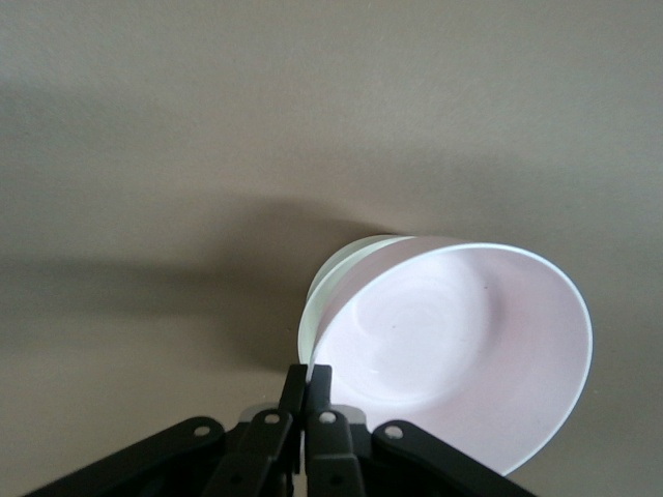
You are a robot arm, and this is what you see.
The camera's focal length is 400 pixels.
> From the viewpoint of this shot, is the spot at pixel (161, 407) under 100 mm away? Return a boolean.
False
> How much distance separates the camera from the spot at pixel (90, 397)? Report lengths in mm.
248
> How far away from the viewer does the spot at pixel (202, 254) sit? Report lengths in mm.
236
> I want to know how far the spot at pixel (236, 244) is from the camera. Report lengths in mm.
239
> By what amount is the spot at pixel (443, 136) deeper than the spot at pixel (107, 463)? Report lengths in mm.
149
